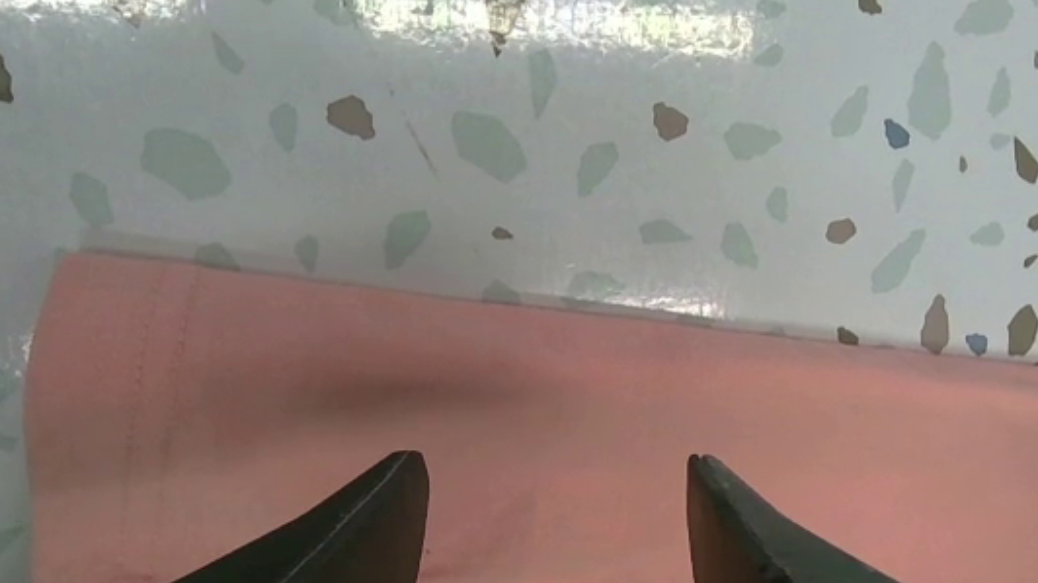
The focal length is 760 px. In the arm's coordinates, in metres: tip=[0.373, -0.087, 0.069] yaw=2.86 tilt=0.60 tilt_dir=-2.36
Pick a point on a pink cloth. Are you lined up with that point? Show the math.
Pink cloth: pixel (203, 402)
Where the gripper would land if it went straight down: (493, 370)
Offset right in the image ≈ -0.069 m
Offset up in the image ≈ 0.000 m
Image right, in the arm's axes = (cos(yaw), sin(yaw)) = (cos(2.86), sin(2.86)) = (-0.961, 0.278)
Image up, in the arm's axes = (-sin(yaw), cos(yaw)) = (-0.278, -0.961)
Move = offset right × image right + offset up × image up = -0.069 × (-0.961, 0.278) + 0.000 × (-0.278, -0.961) = (0.066, -0.019) m
Goal = tip + move = (0.373, -0.087) + (0.066, -0.019) = (0.439, -0.106) m
Length of the move = √(0.066² + (-0.019)²) = 0.069 m
Lined up (within 0.02 m)? 0.069 ≥ 0.02, so no
